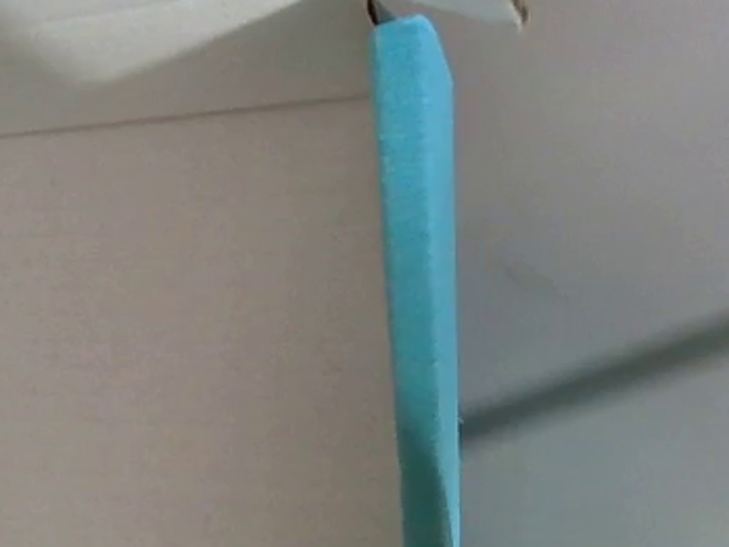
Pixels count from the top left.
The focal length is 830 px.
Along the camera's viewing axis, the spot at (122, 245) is 15 centimetres out.
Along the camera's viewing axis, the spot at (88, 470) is 14 centimetres out.
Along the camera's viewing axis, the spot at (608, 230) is 14 centimetres out.
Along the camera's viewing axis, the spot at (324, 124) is 14 centimetres out.
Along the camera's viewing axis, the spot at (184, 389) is 14 centimetres out.
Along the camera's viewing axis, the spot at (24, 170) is 16 centimetres out.
